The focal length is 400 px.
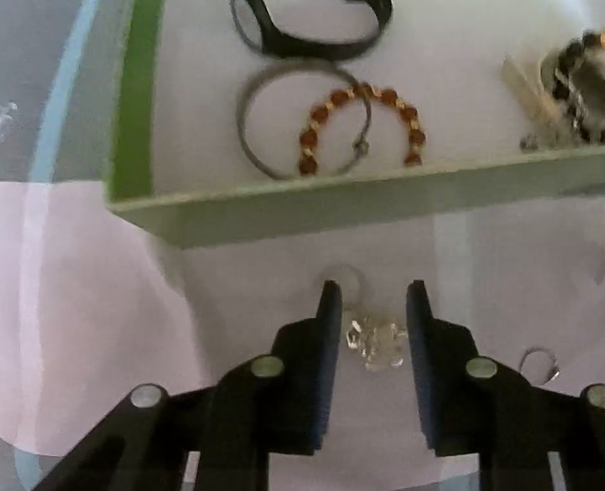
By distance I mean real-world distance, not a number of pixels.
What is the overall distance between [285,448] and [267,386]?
14mm

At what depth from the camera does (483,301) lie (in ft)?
0.526

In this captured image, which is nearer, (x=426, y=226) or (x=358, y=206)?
(x=358, y=206)

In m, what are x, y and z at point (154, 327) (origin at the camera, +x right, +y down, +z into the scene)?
(-0.062, 0.035, 0.156)

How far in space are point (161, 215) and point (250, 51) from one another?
111 millimetres

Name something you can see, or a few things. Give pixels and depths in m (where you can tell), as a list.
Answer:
- silver bangle (268,122)
- amber bead bracelet (359,129)
- black watch (306,10): 0.179 m
- green box (137,52): 0.113 m

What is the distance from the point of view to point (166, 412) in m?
0.076

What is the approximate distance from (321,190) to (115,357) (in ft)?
0.394

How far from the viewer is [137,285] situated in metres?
0.159

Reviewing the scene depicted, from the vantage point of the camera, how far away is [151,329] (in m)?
0.156

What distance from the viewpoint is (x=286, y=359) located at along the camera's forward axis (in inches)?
3.60

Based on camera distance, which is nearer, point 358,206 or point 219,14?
point 358,206

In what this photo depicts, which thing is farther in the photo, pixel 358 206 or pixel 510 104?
pixel 510 104

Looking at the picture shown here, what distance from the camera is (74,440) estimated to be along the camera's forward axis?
147mm

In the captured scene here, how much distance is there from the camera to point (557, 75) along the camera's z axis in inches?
6.16

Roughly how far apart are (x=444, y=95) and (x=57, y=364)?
223 mm

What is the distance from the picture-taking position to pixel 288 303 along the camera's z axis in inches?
6.28

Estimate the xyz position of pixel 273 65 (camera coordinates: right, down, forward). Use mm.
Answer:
(-15, -80, 167)
